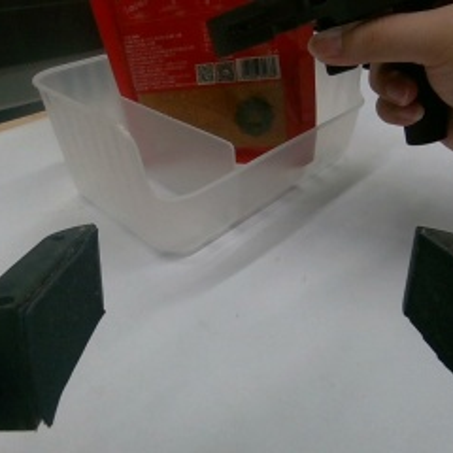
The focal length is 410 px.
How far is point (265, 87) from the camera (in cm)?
29.4
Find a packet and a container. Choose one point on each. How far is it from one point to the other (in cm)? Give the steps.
Packet: pixel (242, 97), depth ≈ 30.2 cm
Container: pixel (165, 180), depth ≈ 32.4 cm
Offset in the image plane ≈ 8.4 cm
Depth offset = 32.4 − 30.2 = 2.2 cm
Straight-line distance = √(offset in the image plane² + depth offset²) = √(8.4² + 2.2²) = 8.7 cm
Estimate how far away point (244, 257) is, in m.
0.267
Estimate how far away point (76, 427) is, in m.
0.181
